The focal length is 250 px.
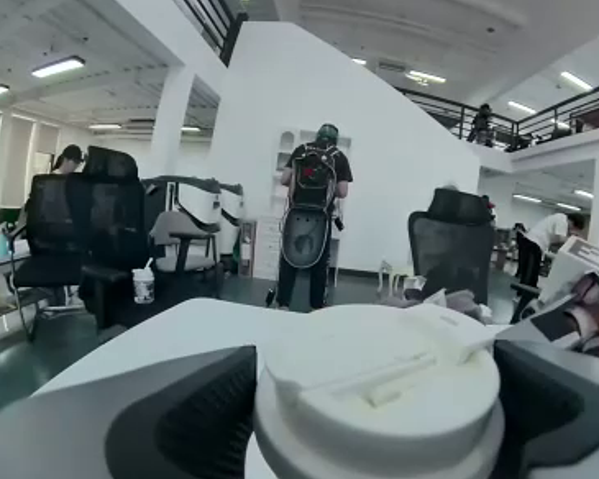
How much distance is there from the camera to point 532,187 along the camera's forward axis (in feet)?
15.876

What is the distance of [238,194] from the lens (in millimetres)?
3196

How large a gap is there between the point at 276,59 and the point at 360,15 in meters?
4.028

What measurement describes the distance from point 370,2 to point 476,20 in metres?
2.722

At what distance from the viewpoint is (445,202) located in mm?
1101

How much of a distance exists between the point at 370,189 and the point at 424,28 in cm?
544.9

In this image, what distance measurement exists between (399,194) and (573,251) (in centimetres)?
331.7

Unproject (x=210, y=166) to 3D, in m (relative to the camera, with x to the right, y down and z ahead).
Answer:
(-1.253, -0.985, 3.460)

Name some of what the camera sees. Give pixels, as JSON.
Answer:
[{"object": "white lidded paper drink cup", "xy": [376, 447]}]

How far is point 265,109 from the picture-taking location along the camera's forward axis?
3.242 metres

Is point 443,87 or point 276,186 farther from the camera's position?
point 443,87

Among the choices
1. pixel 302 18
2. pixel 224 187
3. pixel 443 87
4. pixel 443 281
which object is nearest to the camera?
pixel 443 281

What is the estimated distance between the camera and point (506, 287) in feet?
11.155

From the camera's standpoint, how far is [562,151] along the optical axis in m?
2.657

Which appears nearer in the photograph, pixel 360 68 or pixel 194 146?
pixel 360 68

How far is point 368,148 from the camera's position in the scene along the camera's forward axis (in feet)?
10.198

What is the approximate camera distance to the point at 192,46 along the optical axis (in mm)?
2489

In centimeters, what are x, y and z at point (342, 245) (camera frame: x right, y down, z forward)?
(55.7, 7.8, 327.6)
